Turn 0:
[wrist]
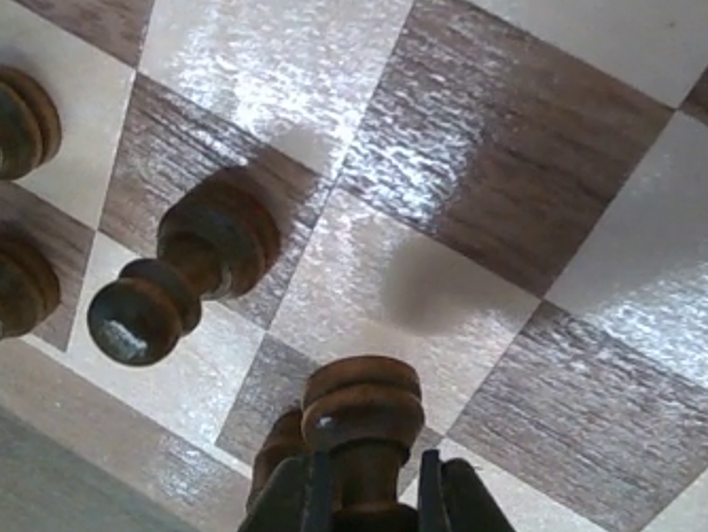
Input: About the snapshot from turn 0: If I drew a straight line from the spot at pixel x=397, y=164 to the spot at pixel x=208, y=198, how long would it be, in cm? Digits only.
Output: 2.7
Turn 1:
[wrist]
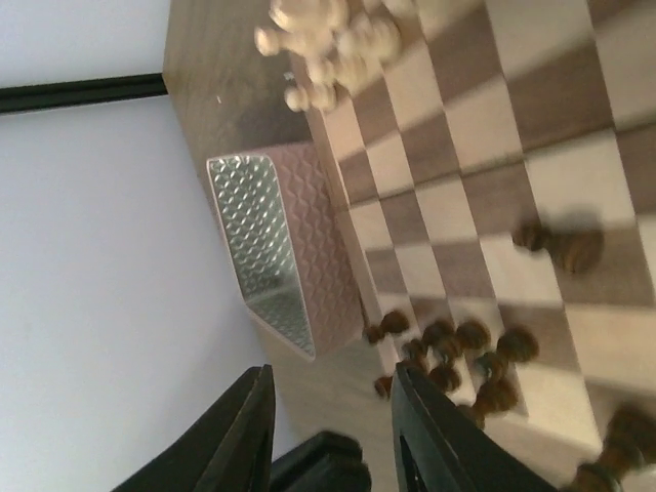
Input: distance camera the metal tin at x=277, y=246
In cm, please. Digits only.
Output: 46.0
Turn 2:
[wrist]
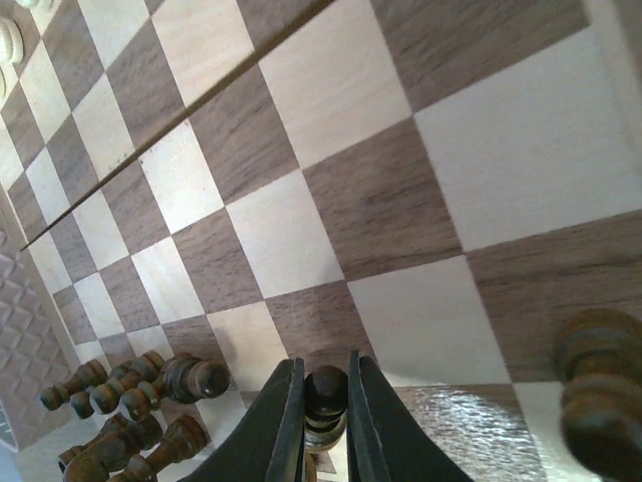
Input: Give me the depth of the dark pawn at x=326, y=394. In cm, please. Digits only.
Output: 8.8
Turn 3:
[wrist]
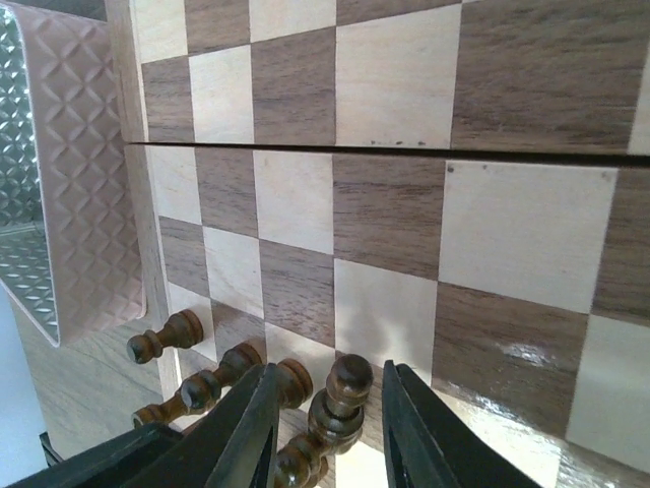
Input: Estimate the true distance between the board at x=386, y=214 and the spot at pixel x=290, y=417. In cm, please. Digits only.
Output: 8.8
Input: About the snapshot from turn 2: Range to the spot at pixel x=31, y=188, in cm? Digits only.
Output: 18.6
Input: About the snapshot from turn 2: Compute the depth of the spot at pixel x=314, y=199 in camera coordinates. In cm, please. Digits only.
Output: 9.7
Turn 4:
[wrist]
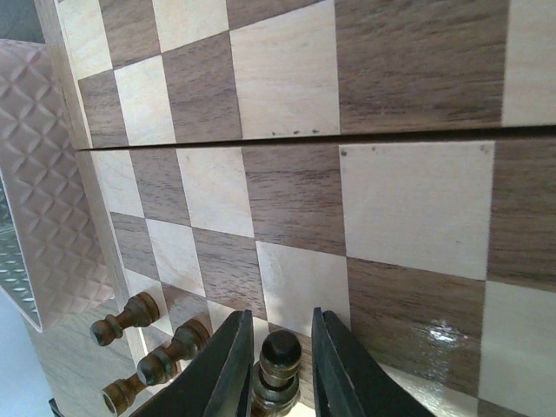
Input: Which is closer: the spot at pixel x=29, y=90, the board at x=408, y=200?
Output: board at x=408, y=200
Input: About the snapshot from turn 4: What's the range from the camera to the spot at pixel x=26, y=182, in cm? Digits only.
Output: 17.7
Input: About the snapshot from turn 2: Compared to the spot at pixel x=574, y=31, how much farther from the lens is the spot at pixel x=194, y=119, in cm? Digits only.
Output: 5.1
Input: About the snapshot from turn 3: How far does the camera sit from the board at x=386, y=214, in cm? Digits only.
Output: 9.8
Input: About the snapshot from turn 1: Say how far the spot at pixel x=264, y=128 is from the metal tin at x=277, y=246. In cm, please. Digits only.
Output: 13.5
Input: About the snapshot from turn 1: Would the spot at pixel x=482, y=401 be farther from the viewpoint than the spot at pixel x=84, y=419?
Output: No
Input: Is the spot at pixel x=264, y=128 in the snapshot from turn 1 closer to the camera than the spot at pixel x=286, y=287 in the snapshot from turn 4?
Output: No
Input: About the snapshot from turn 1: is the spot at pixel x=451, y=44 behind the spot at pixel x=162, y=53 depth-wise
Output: No
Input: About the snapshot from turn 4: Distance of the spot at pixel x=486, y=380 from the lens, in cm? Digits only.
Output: 7.4
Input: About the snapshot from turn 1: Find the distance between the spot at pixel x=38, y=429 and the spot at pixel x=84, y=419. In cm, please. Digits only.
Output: 5.6
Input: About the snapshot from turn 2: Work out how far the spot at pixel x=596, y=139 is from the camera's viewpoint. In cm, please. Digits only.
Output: 6.3
